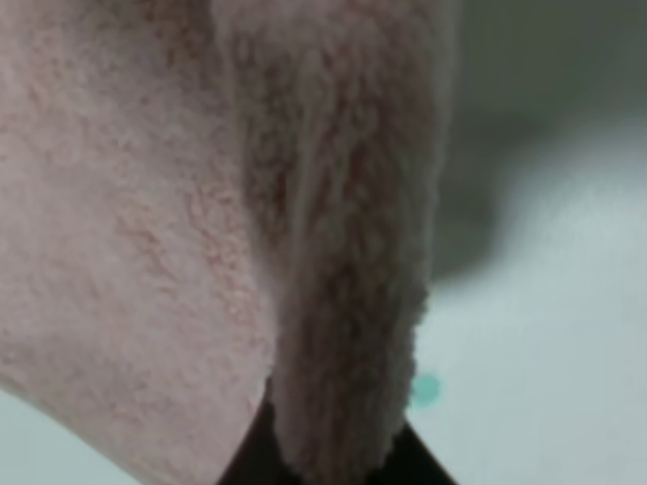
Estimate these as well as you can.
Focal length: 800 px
In terms of distance to the camera, between the spot at (546, 39) and the spot at (584, 467) the larger belongs to the spot at (584, 467).
Comparing how far the spot at (618, 376) and the spot at (546, 47) are from the camera, the farther is the spot at (618, 376).
Looking through the camera, the spot at (466, 152) is about 5.5 inches away.
The depth at the spot at (641, 251) is 5.5 inches.
